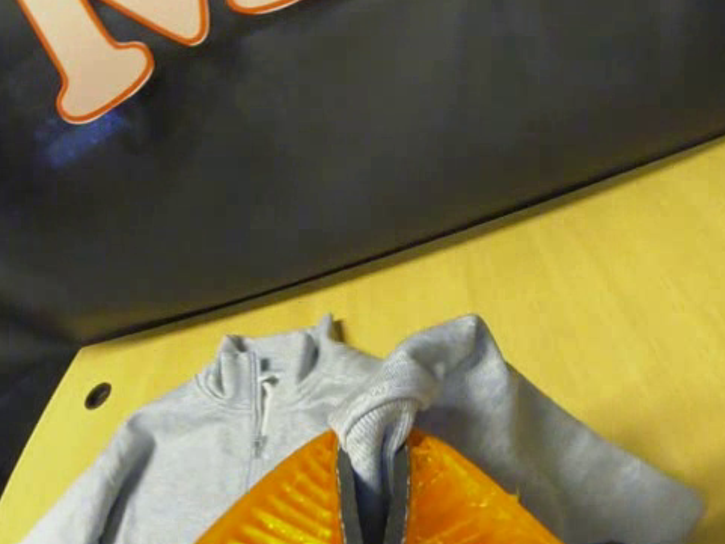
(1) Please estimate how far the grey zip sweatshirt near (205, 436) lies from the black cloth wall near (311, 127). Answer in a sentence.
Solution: My estimate is 14.9 inches.
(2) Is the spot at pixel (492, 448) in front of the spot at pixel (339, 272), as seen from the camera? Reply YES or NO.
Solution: YES
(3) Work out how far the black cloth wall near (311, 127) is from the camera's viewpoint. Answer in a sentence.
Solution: Its depth is about 18.7 inches.
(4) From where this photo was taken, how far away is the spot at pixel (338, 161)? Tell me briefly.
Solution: About 19.7 inches from the camera.
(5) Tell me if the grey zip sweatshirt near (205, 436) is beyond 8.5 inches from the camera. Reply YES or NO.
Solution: YES
